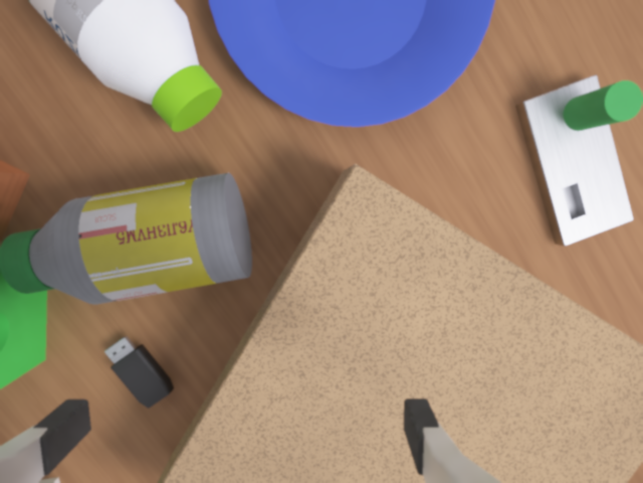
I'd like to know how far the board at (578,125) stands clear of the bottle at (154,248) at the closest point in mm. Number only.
159

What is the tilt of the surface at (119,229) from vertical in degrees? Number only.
71

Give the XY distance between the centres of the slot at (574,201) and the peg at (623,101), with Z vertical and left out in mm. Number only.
47

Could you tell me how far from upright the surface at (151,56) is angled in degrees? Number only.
62

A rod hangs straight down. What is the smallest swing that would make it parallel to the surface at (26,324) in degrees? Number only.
0

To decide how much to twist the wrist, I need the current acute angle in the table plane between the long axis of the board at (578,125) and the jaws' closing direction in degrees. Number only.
70

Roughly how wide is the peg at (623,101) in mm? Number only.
18

